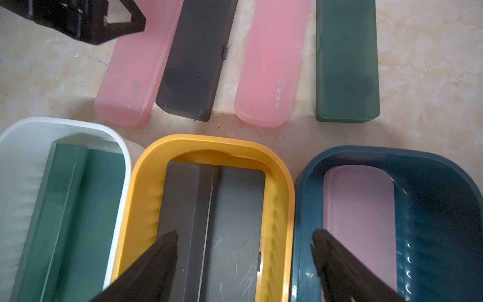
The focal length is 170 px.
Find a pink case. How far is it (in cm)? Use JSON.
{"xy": [267, 83], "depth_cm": 23.3}
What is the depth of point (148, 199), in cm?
19.3
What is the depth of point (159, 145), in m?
0.177
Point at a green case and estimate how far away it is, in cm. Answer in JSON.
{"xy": [348, 78], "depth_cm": 22.1}
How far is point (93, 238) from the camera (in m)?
0.201
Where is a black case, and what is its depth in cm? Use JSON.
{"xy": [187, 92], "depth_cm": 22.8}
